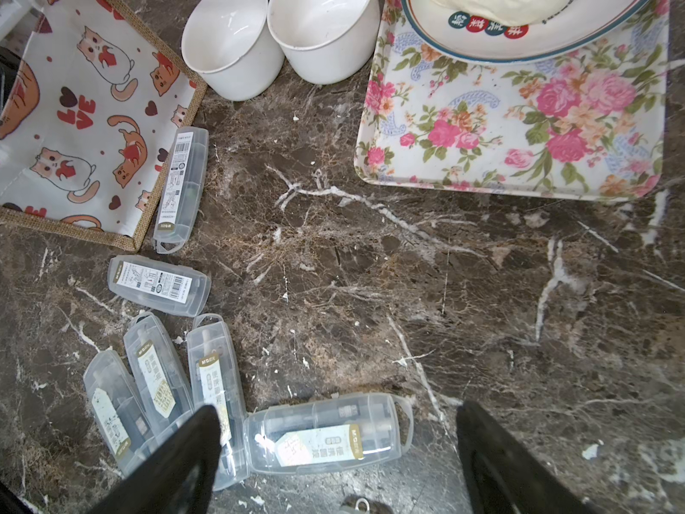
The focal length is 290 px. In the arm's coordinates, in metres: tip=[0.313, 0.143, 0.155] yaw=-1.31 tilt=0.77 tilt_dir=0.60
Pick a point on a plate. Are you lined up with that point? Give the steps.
Plate: at (472, 38)
Spot straight below the gripper: (396, 370)
Gap right in the picture ≈ 0.080 m
Gap up in the picture ≈ 0.260 m
Picture right, in the arm's axes = (cos(yaw), sin(yaw)) = (cos(-1.31), sin(-1.31)) = (0.258, -0.966)
Picture up, in the arm's axes = (-sin(yaw), cos(yaw)) = (0.966, 0.258)
Move = gap right × picture right + gap up × picture up = 0.080 × (0.258, -0.966) + 0.260 × (0.966, 0.258) = (0.272, -0.010) m
New position = tip + move = (0.313, 0.143) + (0.272, -0.010) = (0.585, 0.133) m
Length of the move = √(0.272² + (-0.010)²) = 0.272 m
Lined up (within 0.02 m)? 0.272 ≥ 0.02, so no
